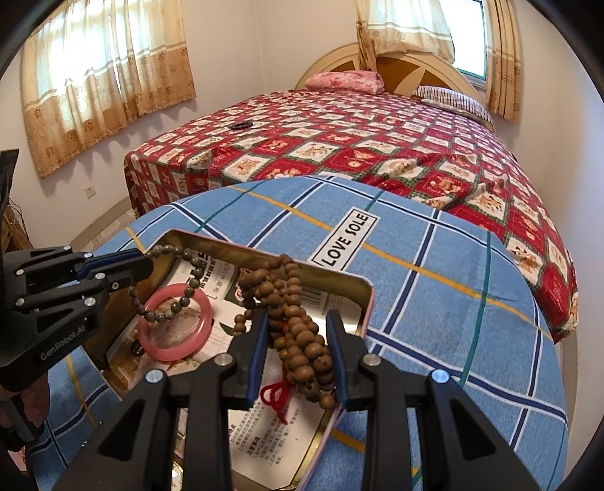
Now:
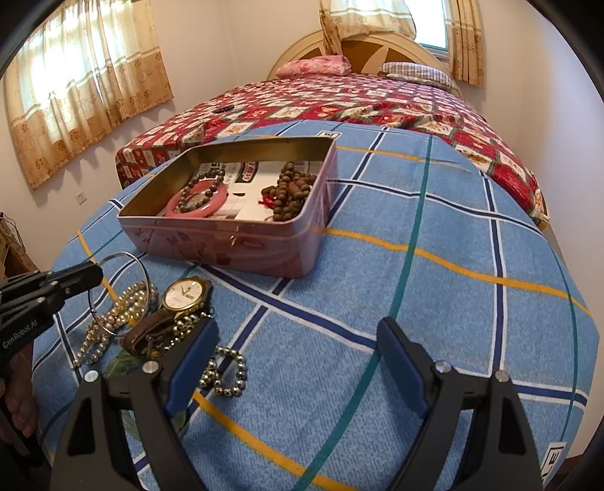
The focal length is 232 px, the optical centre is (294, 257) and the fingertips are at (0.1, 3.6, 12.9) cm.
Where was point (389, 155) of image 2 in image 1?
[438, 282]
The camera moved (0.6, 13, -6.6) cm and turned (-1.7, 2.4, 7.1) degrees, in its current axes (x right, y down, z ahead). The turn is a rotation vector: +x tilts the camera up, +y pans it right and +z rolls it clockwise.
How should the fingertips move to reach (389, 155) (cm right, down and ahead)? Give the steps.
In image 1: (438, 282)
Lens distortion: too large to triangulate
Depth ≈ 25.4 cm
Right of the camera ≈ 12.0 cm
Down from the camera ≈ -12.9 cm
Offset = (right, down, depth) - fingertips = (12.0, -12.9, 25.4) - (0.1, 3.6, 12.9) = (11.9, -16.5, 12.5) cm
Between the fingers? no
